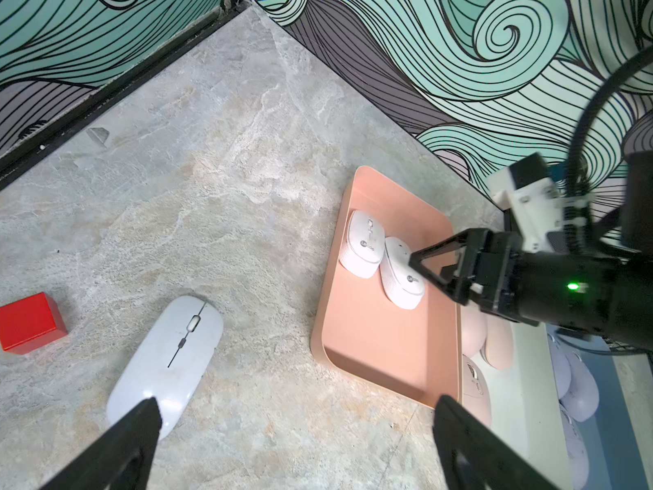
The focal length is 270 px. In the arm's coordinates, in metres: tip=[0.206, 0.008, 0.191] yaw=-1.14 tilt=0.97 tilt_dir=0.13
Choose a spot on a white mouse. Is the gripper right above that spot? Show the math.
White mouse: at (166, 368)
Going straight down, the gripper lands at: (216, 393)
Gap right in the image ≈ -0.044 m
Gap up in the image ≈ 0.018 m
Image right, in the arm's axes = (cos(yaw), sin(yaw)) = (cos(-1.14), sin(-1.14)) = (0.418, -0.909)
Image up, in the arm's axes = (-sin(yaw), cos(yaw)) = (0.909, 0.418)
Move = gap right · image right + gap up · image up = -0.044 · (0.418, -0.909) + 0.018 · (0.909, 0.418) = (-0.002, 0.048) m
New position = tip + move = (0.206, 0.008) + (-0.002, 0.048) = (0.204, 0.056) m
Length of the move = √((-0.002)² + 0.048²) = 0.048 m
Lined up (within 0.02 m)? 0.048 ≥ 0.02, so no
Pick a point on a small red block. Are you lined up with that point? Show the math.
Small red block: at (27, 322)
Going straight down, the gripper lands at: (216, 393)
Gap right in the image ≈ -0.140 m
Gap up in the image ≈ 0.045 m
Image right, in the arm's axes = (cos(yaw), sin(yaw)) = (cos(-1.14), sin(-1.14)) = (0.418, -0.909)
Image up, in the arm's axes = (-sin(yaw), cos(yaw)) = (0.909, 0.418)
Move = gap right · image right + gap up · image up = -0.140 · (0.418, -0.909) + 0.045 · (0.909, 0.418) = (-0.018, 0.146) m
New position = tip + move = (0.206, 0.008) + (-0.018, 0.146) = (0.188, 0.154) m
Length of the move = √((-0.018)² + 0.146²) = 0.147 m
Lined up (within 0.02 m)? 0.147 ≥ 0.02, so no
